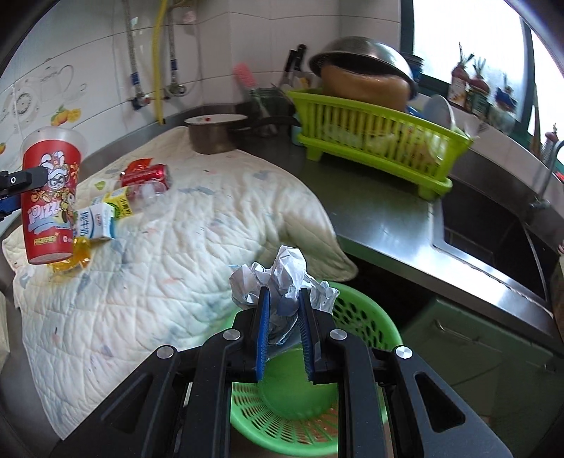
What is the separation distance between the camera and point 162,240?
0.313 meters

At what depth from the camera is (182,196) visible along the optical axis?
402 millimetres

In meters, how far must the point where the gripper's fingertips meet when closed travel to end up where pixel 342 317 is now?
0.277

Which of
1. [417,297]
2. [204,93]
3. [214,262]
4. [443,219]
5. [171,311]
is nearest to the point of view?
[171,311]

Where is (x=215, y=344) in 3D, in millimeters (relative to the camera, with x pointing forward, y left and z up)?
(69, 24, -38)

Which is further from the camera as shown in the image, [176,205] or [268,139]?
[268,139]

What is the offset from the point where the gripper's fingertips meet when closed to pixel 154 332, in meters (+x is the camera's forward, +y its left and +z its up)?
(0.085, 0.154, -0.075)

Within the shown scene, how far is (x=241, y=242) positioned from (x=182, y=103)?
636mm

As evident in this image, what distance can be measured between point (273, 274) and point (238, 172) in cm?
39.1

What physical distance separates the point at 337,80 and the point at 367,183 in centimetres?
24.1

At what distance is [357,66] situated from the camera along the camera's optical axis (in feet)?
1.039

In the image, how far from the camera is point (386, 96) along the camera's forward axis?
0.335 meters

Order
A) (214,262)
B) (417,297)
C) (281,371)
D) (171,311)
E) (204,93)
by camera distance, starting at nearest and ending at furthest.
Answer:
(171,311) < (214,262) < (417,297) < (281,371) < (204,93)

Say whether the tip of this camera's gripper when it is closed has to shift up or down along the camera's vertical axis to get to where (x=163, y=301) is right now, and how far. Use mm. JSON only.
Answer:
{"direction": "down", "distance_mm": 41}

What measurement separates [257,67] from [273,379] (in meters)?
0.977

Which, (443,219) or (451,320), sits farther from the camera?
(443,219)

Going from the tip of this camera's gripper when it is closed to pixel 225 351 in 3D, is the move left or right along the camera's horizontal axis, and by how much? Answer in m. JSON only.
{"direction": "left", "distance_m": 0.020}

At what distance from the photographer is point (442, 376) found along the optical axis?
40.0 centimetres

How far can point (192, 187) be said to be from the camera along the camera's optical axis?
42.4 centimetres

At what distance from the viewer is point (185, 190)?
0.417 meters

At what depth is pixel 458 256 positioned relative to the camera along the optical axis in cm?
29.2

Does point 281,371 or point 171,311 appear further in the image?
point 281,371

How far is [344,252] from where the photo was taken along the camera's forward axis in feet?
1.155

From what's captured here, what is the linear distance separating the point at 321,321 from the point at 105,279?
1.105 ft

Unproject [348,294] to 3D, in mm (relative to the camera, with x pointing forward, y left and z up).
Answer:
(327, -107, -86)

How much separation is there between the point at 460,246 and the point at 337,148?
0.347 m

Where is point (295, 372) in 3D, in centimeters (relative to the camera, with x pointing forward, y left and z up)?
(44.8, -3.5, -31.7)
